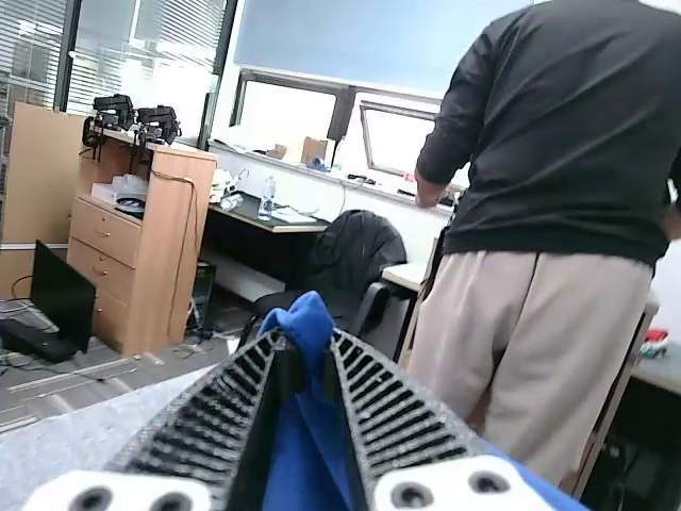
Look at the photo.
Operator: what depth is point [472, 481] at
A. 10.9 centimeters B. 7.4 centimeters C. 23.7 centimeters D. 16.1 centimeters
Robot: B.
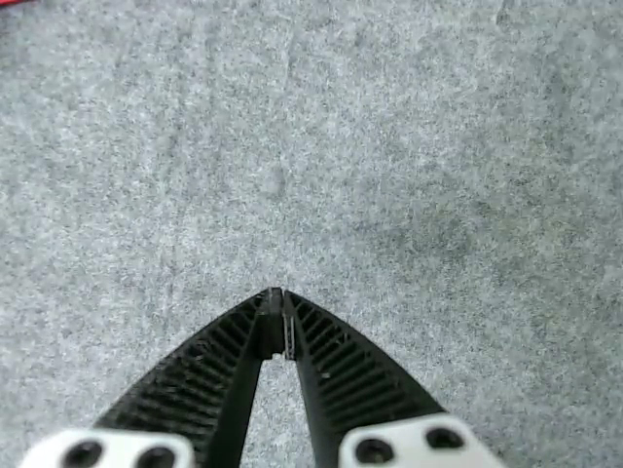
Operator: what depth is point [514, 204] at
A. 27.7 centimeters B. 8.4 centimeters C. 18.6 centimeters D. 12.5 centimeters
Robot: C.
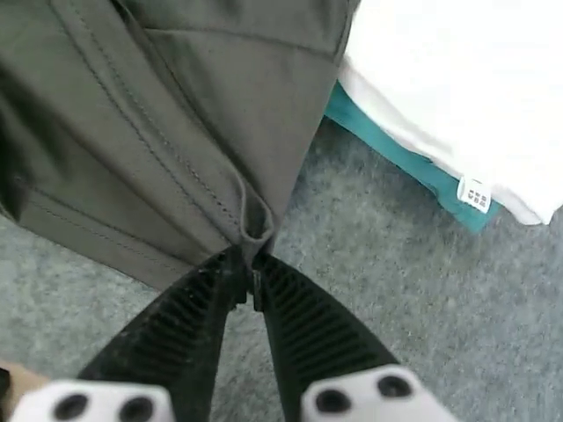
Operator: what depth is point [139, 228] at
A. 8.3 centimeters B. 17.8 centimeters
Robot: B.
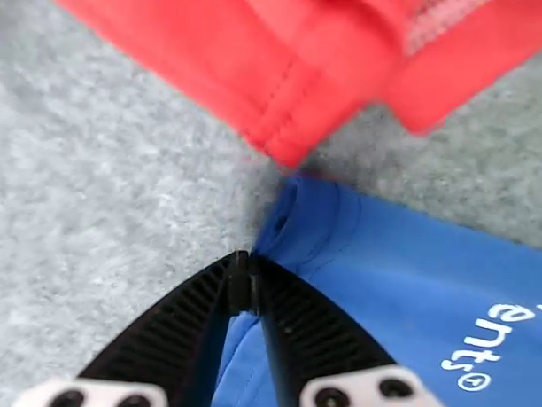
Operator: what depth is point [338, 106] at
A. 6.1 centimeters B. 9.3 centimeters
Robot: B.
